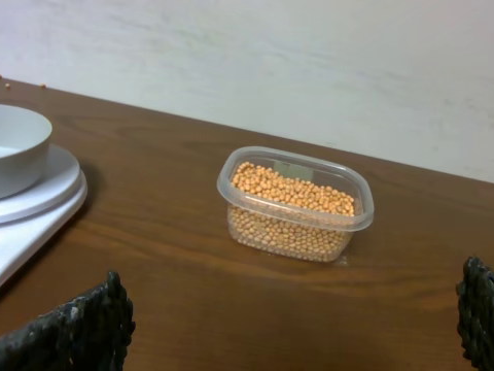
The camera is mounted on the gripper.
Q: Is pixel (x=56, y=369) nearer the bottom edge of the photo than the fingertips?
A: yes
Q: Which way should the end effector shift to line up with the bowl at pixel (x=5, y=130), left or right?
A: left
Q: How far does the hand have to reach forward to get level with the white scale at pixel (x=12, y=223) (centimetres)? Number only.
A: 17.2
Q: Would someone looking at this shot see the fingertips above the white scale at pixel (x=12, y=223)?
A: no
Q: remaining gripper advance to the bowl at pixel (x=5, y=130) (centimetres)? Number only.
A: 24.8
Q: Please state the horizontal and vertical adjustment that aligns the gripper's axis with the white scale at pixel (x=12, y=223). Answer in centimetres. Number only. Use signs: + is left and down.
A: 23.8, 7.9
